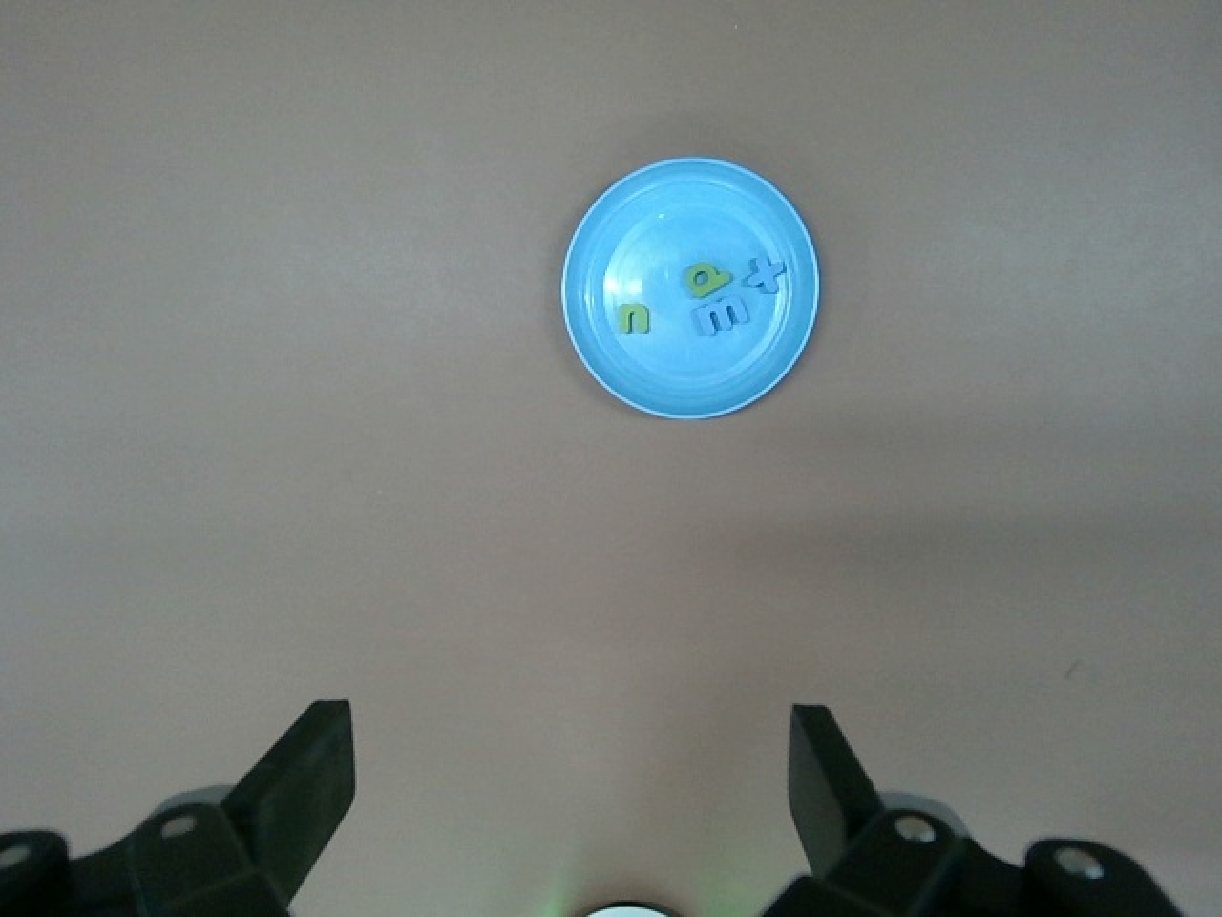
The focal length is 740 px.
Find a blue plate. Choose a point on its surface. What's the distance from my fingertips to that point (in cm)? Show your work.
Where the fingertips would meet: pixel (570, 746), depth: about 16.4 cm
Blue plate: pixel (690, 287), depth: about 58.6 cm
Ahead = object depth - fingertip depth = 58.6 - 16.4 = 42.2 cm
Right of the fingertips: about 6.8 cm
Down from the fingertips: about -20.4 cm
Straight-line distance = sqrt(ahead^2 + right^2 + down^2) = sqrt(42.2^2 + 6.8^2 + (-20.4)^2) = 47.4 cm
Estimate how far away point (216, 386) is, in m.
0.630
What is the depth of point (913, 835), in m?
0.103
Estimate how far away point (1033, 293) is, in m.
0.581
